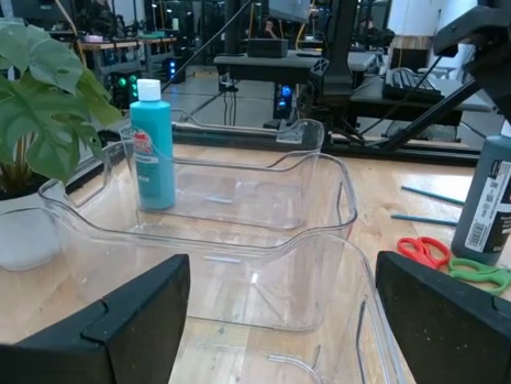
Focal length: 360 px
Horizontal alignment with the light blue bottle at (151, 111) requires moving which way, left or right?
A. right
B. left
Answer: B.
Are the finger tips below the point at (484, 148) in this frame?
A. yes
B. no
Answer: A.
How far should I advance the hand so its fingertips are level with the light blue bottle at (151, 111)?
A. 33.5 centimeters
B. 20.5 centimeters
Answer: A.
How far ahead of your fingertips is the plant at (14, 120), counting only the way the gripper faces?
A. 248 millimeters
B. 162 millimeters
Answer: B.
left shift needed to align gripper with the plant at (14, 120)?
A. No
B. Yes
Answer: B.
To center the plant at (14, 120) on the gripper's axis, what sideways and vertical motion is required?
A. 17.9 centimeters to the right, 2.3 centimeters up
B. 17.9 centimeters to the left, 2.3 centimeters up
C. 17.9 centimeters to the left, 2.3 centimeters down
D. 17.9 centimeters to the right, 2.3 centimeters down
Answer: B.
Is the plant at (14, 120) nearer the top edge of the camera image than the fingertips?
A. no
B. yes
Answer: B.
